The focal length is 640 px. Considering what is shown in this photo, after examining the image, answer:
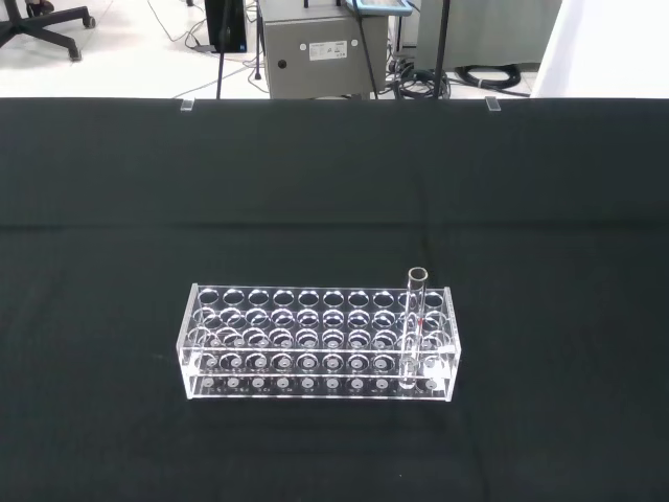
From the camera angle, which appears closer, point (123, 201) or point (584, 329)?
point (584, 329)

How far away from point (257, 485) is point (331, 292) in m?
0.206

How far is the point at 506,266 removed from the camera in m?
0.770

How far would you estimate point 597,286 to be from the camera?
2.452 feet

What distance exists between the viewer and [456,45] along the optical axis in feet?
8.168

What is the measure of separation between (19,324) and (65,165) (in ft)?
0.999

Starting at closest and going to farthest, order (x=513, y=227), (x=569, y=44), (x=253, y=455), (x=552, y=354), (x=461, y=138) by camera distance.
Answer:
(x=253, y=455)
(x=552, y=354)
(x=513, y=227)
(x=461, y=138)
(x=569, y=44)

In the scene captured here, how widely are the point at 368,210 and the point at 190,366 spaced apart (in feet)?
1.138

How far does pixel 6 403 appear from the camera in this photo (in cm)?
60.3

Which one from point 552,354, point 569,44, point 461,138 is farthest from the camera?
point 569,44

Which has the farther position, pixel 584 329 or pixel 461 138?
pixel 461 138

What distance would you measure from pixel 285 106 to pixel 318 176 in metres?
0.212

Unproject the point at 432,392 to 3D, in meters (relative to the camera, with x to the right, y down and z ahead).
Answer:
(0.092, 0.137, 0.621)

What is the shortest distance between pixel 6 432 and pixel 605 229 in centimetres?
71.5

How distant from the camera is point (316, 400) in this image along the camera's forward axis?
0.613 metres

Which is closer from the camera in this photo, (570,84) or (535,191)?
(535,191)

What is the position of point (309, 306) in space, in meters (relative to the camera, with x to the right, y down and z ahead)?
(-0.028, 0.056, 0.653)

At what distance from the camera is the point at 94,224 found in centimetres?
80.8

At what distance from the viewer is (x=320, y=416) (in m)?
0.599

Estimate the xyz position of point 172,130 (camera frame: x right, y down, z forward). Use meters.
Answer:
(-0.253, -0.188, 0.989)

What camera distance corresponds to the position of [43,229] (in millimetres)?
797

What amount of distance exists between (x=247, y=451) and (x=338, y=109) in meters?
0.643

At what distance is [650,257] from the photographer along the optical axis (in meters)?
0.789
